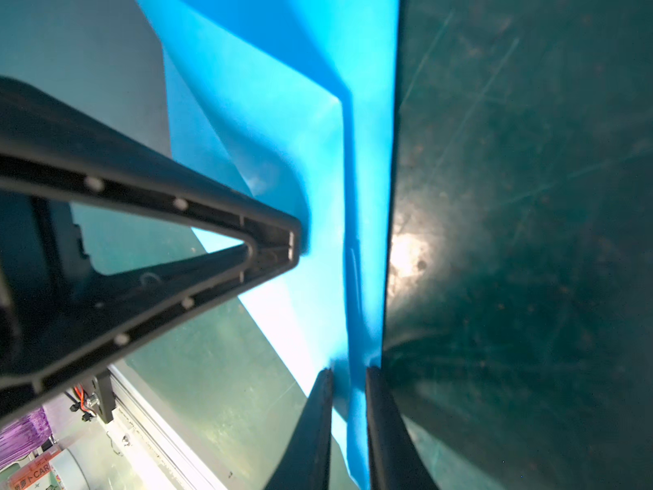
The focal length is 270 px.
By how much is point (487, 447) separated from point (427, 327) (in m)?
0.04

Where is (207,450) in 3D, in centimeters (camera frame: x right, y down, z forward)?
(-8.0, 13.1, 20.2)

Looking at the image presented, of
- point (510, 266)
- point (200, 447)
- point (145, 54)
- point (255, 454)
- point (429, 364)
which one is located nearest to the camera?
point (510, 266)

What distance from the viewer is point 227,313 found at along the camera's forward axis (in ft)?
0.45

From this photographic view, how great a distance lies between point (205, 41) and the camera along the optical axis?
8.6 cm

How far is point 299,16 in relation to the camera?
6.9 cm

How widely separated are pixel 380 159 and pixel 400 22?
1.15 inches

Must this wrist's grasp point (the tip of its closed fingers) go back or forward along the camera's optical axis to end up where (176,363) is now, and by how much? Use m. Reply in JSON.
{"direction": "forward", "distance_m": 0.093}

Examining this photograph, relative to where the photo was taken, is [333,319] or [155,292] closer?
[155,292]

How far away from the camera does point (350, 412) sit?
0.335 feet

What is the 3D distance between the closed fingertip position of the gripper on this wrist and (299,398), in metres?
0.04

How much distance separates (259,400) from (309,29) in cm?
14.8

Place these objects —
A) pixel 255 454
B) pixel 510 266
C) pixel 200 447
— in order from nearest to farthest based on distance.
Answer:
pixel 510 266, pixel 255 454, pixel 200 447

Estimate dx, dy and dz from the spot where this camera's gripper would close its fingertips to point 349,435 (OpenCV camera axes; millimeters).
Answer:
(3, 21, 9)

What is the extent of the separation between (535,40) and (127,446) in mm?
421

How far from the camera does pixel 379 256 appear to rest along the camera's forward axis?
7.9cm

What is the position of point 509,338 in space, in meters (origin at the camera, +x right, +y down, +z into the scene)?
(0.047, 0.022, 0.067)

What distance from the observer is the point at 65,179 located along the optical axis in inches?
2.19

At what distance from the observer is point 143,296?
0.07 m

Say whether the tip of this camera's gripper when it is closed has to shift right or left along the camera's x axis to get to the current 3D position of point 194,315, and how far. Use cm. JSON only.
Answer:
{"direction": "left", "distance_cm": 4.1}

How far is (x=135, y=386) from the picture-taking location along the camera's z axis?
10.02 inches

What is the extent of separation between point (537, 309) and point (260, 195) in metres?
0.09

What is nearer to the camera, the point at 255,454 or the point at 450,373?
the point at 450,373

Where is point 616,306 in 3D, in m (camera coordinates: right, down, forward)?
(0.060, 0.012, 0.053)

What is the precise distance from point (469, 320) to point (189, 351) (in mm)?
162

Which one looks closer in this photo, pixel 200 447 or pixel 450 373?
pixel 450 373

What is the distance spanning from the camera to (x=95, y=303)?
72mm
